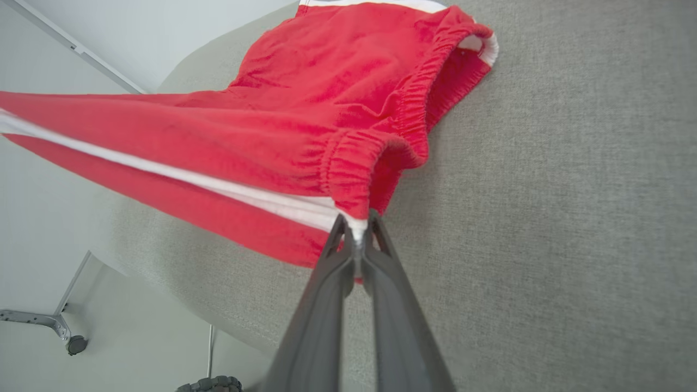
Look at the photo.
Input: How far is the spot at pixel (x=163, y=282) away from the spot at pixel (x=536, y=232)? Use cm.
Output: 33.9 centimetres
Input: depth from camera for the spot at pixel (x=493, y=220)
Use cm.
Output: 13.6 centimetres
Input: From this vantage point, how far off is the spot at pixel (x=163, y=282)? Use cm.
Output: 28.6 centimetres
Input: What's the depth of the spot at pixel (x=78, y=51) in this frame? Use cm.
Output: 99.2 centimetres
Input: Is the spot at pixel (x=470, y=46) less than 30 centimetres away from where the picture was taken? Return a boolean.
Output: true
